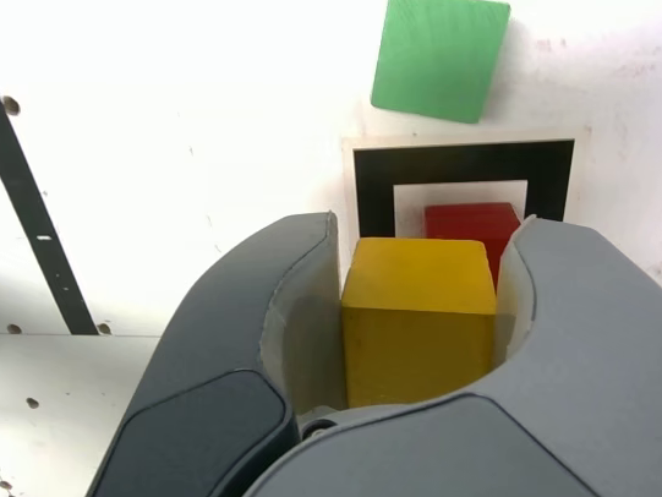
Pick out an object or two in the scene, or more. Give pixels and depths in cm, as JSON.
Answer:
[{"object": "green cube", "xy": [439, 53], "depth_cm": 16.3}, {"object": "red cube", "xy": [472, 223], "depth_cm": 20.8}, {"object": "yellow cube", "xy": [417, 320], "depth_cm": 11.8}]

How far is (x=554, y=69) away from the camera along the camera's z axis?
196mm

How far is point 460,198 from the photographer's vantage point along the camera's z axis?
0.227 metres

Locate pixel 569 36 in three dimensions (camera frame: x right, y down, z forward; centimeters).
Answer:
(9.5, -8.5, 19.0)

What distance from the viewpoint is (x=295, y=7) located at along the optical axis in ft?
0.654

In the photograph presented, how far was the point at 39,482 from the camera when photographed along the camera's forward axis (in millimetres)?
388

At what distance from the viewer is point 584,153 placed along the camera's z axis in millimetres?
210

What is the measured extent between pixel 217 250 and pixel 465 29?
16.3 centimetres

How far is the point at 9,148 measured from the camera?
0.248m

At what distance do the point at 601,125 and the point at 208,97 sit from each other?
0.174 metres

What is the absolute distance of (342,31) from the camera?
0.201m

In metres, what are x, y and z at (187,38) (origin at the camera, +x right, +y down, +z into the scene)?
(-0.063, -0.092, 0.211)

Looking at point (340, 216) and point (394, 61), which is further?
point (340, 216)

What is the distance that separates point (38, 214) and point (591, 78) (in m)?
0.282

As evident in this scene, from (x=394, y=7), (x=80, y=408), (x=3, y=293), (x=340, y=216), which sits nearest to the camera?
(x=394, y=7)

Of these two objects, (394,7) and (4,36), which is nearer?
(394,7)

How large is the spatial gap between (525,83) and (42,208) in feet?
0.827

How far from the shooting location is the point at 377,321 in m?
0.121
